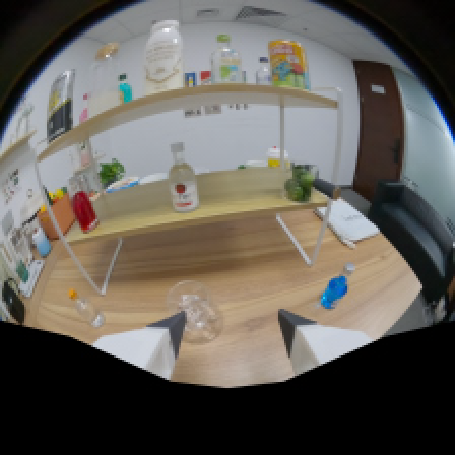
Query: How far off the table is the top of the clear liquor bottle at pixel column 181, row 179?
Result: 25.1 cm.
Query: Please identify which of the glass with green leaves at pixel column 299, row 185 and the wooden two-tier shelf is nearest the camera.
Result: The glass with green leaves.
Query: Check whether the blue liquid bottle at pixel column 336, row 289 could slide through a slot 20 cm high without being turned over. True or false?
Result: True.
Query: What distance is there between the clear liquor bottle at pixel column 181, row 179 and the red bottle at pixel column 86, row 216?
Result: 17.7 cm.
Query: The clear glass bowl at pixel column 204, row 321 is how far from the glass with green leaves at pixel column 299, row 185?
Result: 23.9 cm.
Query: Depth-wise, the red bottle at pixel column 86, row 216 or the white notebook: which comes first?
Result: The red bottle.
